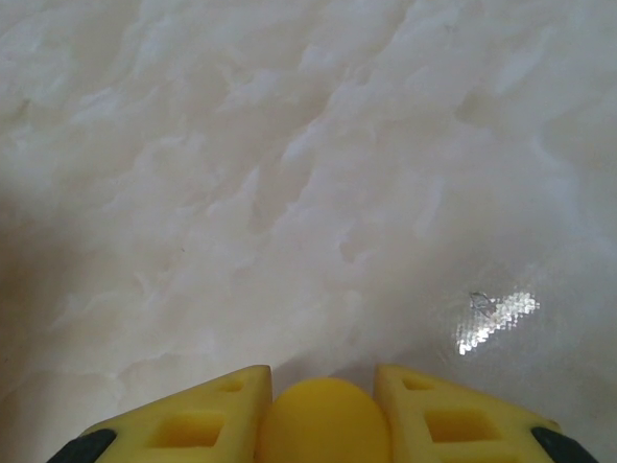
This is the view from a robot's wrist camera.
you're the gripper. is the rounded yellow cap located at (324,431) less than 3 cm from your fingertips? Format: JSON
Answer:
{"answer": true}
